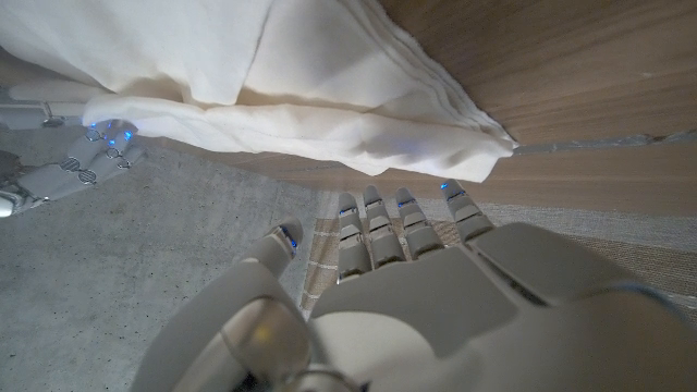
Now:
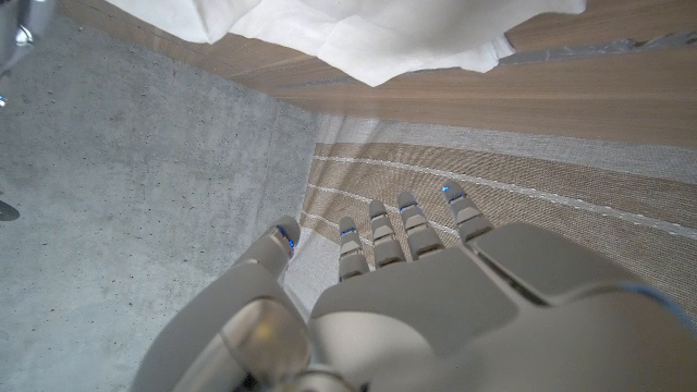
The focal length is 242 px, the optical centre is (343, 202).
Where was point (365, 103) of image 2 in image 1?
[364, 183]
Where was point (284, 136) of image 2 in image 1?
[285, 214]
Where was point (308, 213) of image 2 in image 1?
[310, 294]
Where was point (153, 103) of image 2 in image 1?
[155, 194]
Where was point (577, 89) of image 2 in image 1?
[588, 173]
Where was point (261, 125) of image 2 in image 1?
[262, 206]
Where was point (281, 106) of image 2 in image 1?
[282, 186]
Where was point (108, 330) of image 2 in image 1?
out of view
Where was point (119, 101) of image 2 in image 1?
[122, 195]
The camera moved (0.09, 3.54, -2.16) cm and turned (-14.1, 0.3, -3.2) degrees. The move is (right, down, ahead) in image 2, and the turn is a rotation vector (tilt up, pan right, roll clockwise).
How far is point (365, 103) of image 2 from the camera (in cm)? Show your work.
In image 1: (364, 183)
Lens distortion: small, but non-square pixels can throw off triangulation
Depth ≈ 56.9 cm
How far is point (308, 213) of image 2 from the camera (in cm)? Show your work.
In image 1: (310, 294)
Lens distortion: small, but non-square pixels can throw off triangulation
Depth ≈ 99.2 cm
